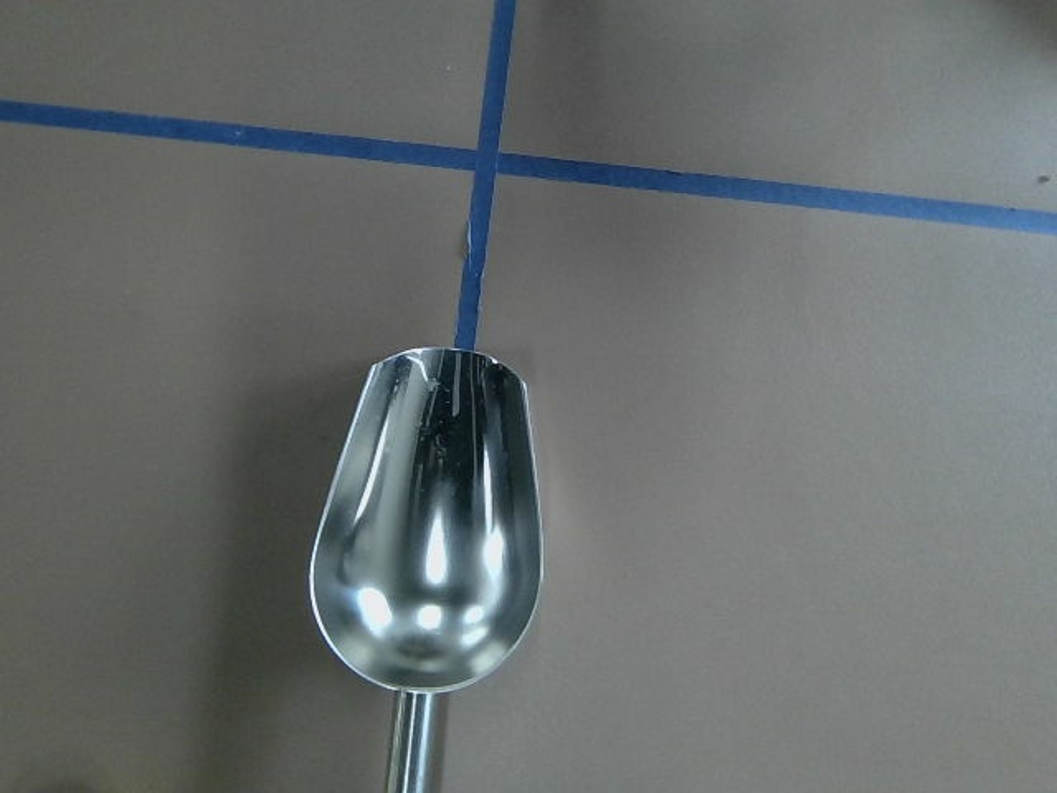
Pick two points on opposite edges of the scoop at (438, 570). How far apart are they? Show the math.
True size ≈ 9.8 cm
Opposite edges: (311, 570), (540, 570)
Size in pixels = 540 - 311 = 229 px
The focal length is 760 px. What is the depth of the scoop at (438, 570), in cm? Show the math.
Depth = focal length * true size / size in pixels = 760 * 9.8 / 229 = 32.5 cm
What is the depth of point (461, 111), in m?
0.363
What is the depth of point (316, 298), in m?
0.364
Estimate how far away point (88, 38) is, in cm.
36.4
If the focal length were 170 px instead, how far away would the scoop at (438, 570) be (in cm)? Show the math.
Depth = focal length * true size / size in pixels = 170 * 9.8 / 229 = 7.3 cm
